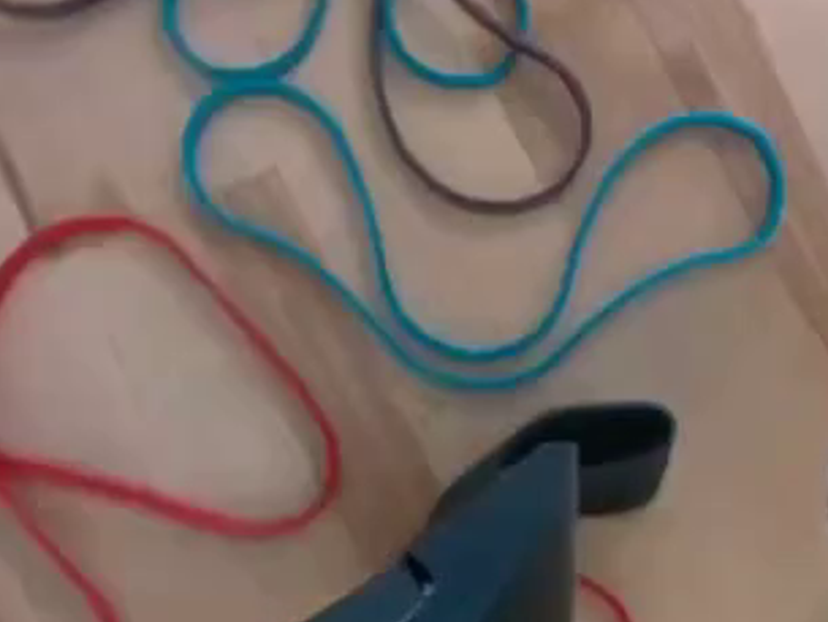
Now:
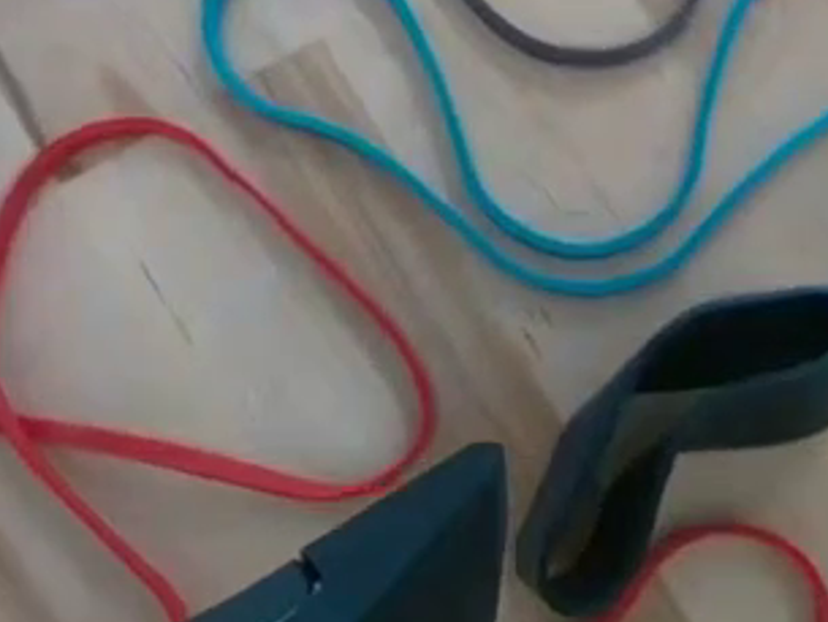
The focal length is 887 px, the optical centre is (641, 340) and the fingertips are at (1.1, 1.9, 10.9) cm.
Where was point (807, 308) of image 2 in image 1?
[634, 417]
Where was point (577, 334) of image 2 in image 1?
[456, 423]
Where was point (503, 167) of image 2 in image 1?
[414, 283]
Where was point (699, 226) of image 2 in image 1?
[564, 343]
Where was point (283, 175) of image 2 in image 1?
[236, 274]
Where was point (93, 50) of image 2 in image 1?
[89, 158]
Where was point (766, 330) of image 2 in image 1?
[603, 431]
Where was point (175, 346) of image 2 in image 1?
[129, 403]
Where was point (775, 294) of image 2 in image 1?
[610, 405]
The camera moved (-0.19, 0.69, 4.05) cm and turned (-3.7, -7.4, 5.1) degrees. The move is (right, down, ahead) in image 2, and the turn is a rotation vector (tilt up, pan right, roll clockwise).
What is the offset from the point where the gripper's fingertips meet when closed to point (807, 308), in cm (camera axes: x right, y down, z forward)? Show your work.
Same point in image 1: (634, 417)
Lens distortion: small
Corrected for the turn = (634, 417) rotated by (3.7, 7.4, -5.1) degrees = (753, 355)
Parallax in x = 753 - 807 = -54 px
Pixels from centre = 753 - 641 = 112 px
Depth = (focal length * move right - pixels from centre * move ahead) / parallax = (887 * (-0.19) - 112 * 4.05) / (-54) = (-168.53 - 453.6) / (-54) = -622.13 / (-54) = 11.5 cm
Right of the camera = (x - centre x) * depth / focal length = (807 - 641) * 11.5 / 887 = 2.2 cm
Down from the camera = (y - centre y) * depth / focal length = (308 - 340) * 11.5 / 887 = -0.4 cm
From the fingertips = (right, down, depth) - fingertips = (2.2, -0.4, 11.5) - (1.1, 1.9, 10.9) = (1.1, -2.3, 0.6) cm
Between the fingers? no
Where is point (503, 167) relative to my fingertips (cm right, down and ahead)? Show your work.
Same point in image 1: (414, 283)
Lens distortion: small
Corrected for the turn = (414, 283) rotated by (3.7, 7.4, -5.1) degrees = (525, 242)
Parallax in y = 242 - 167 = 75 px
Pixels from centre = 242 - 340 = -98 px
Depth = (focal length * move down - pixels from centre * move ahead) / parallax = (887 * 0.69 - (-98) * 4.05) / 75 = (612.03 - (-396.9)) / 75 = 1008.93 / 75 = 13.5 cm
Right of the camera = (x - centre x) * depth / focal length = (503 - 641) * 13.5 / 887 = -2.1 cm
Down from the camera = (y - centre y) * depth / focal length = (167 - 340) * 13.5 / 887 = -2.6 cm
From the fingertips = (right, down, depth) - fingertips = (-2.1, -2.6, 13.5) - (1.1, 1.9, 10.9) = (-3.2, -4.5, 2.6) cm
Between the fingers? no
